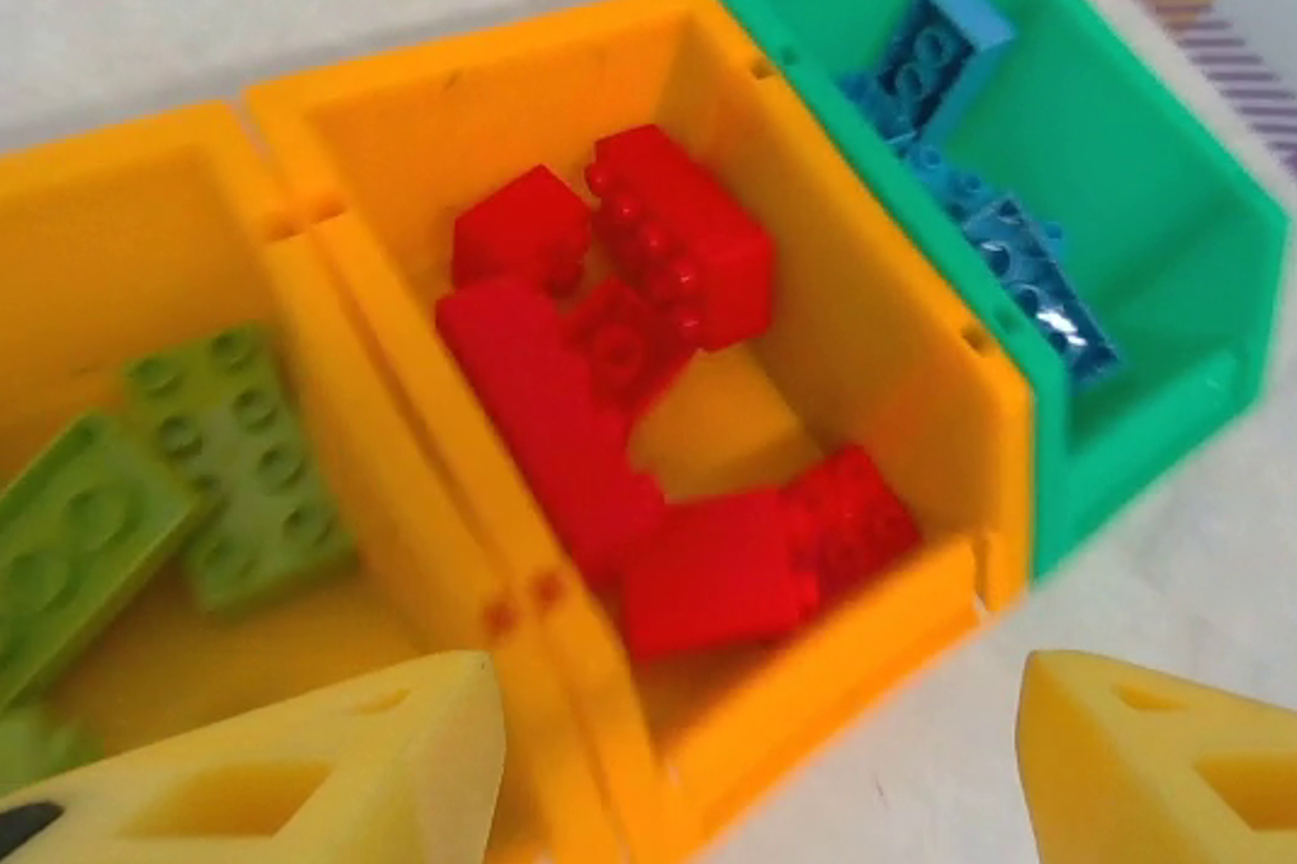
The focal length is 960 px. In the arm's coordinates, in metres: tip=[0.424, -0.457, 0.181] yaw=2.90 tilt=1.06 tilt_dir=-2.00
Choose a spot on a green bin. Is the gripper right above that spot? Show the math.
Green bin: pixel (1159, 193)
Where the gripper would land: (593, 817)
Gap right in the image ≈ 0.162 m
Gap up in the image ≈ 0.181 m
Image right, in the arm's axes = (cos(yaw), sin(yaw)) = (cos(2.90), sin(2.90)) = (-0.971, 0.239)
Image up, in the arm's axes = (-sin(yaw), cos(yaw)) = (-0.239, -0.971)
Move = gap right * image right + gap up * image up = 0.162 * (-0.971, 0.239) + 0.181 * (-0.239, -0.971) = (-0.201, -0.137) m
New position = tip + move = (0.424, -0.457) + (-0.201, -0.137) = (0.223, -0.594) m
Distance to move = sqrt((-0.201)^2 + (-0.137)^2) = 0.243 m
Lined up (within 0.02 m)? 0.243 >= 0.02, so no
